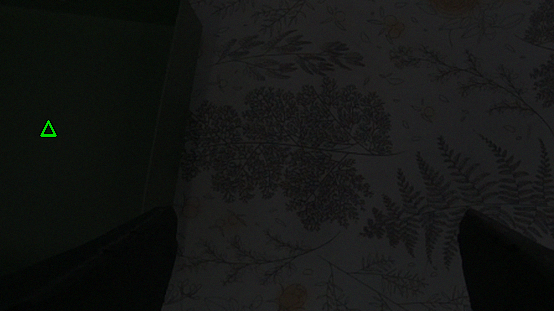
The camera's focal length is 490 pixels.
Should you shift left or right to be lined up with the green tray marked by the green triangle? left
